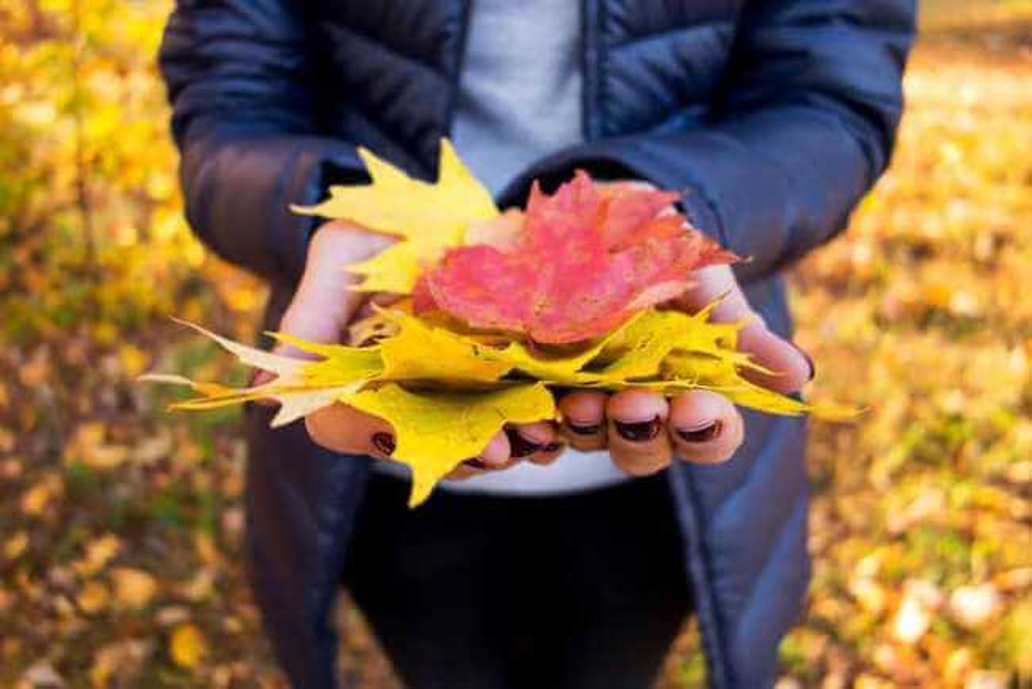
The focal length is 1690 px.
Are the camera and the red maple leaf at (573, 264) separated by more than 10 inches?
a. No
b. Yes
b. Yes

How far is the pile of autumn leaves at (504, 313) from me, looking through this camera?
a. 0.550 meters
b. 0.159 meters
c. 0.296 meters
a. 0.550 meters

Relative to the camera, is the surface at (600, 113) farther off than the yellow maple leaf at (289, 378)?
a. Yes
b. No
a. Yes

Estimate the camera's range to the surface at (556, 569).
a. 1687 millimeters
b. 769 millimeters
b. 769 millimeters

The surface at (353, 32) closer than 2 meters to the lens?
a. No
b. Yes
b. Yes

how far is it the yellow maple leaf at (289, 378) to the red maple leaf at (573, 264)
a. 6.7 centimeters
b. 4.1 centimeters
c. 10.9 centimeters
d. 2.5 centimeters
c. 10.9 centimeters

